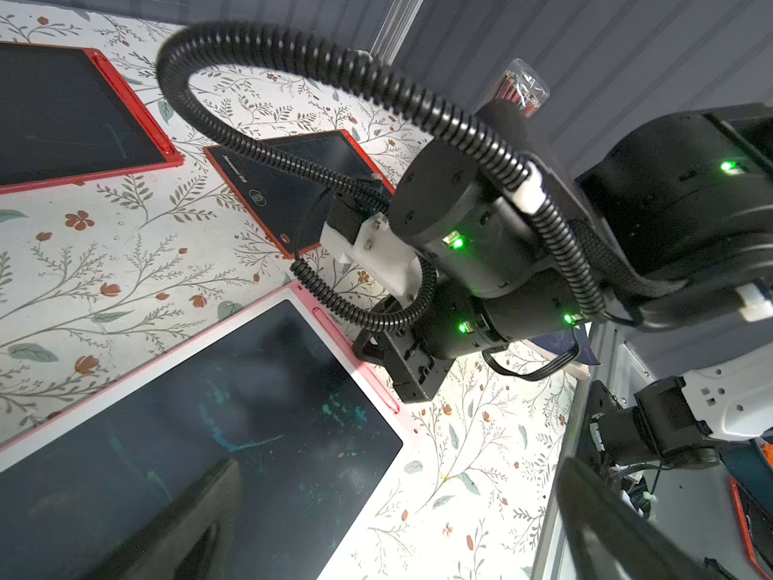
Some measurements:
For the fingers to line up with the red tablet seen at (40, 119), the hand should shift 289 millimetres left.
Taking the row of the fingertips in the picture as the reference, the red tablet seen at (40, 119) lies above it.
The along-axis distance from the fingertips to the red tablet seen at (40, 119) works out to 232 millimetres.
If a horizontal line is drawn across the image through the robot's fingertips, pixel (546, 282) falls above it.
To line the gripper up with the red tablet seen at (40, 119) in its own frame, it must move 84 millimetres up.
